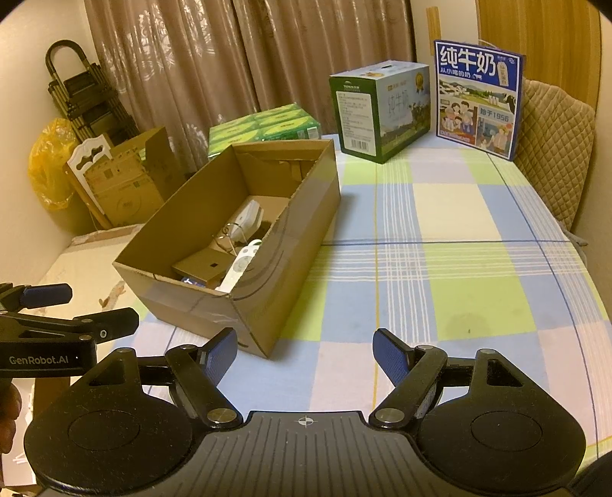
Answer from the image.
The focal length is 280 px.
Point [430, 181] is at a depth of 539 mm.
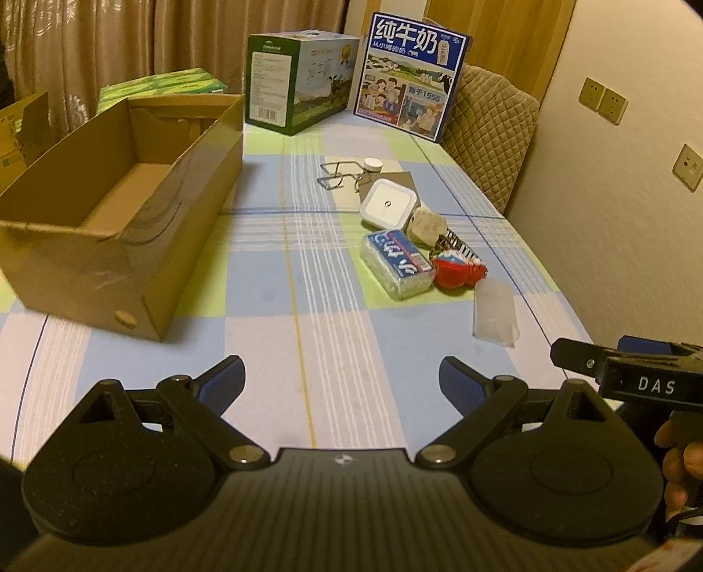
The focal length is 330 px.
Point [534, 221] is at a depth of 980 mm.
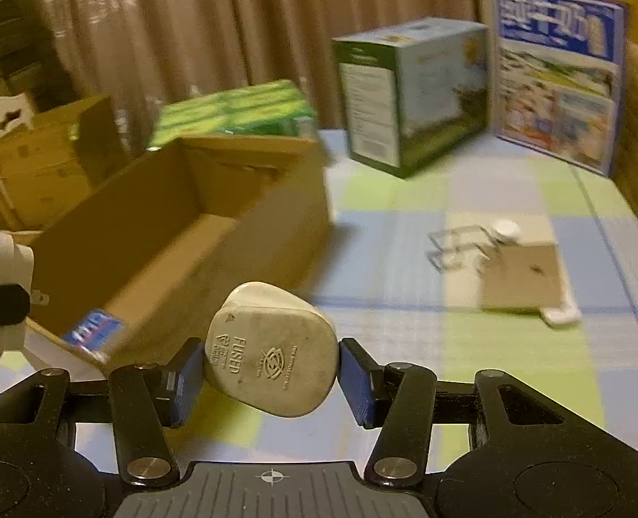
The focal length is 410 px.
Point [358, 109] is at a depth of 609 mm.
